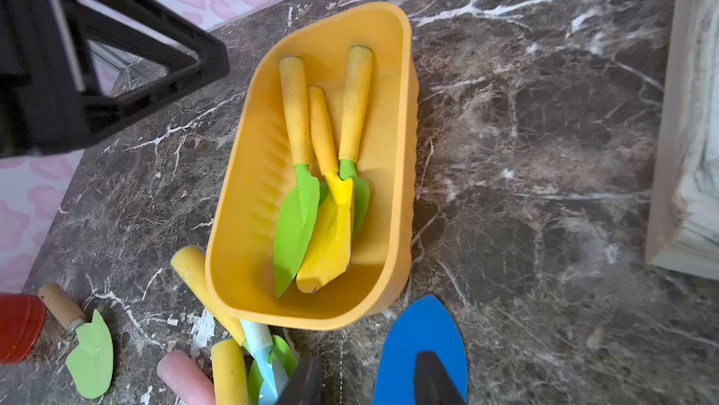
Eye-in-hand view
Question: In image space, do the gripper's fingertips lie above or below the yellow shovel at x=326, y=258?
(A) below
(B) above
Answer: A

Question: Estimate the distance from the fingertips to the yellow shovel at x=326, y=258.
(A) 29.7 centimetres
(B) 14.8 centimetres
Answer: B

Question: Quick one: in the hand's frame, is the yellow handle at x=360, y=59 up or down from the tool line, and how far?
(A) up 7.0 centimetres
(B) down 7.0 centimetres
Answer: A

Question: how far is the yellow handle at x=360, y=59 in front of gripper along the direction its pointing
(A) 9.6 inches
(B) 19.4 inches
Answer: A

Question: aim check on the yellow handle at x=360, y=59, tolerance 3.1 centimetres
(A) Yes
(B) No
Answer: B

